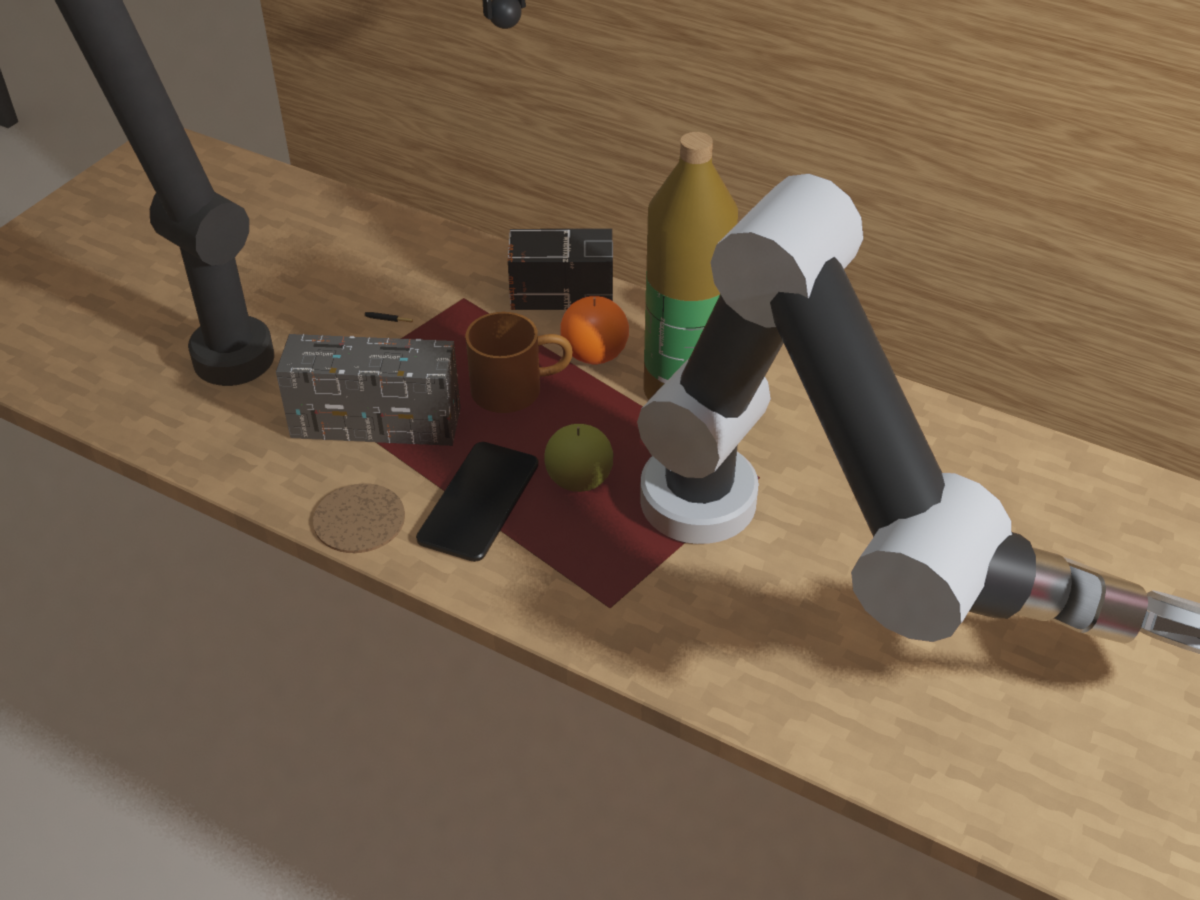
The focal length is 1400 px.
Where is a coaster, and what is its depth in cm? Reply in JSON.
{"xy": [359, 518], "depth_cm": 138.3}
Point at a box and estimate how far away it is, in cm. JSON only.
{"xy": [559, 267], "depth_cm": 157.6}
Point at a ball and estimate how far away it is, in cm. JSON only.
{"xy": [505, 13], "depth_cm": 162.8}
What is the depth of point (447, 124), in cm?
199.2
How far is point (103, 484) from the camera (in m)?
2.425
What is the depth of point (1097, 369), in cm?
169.7
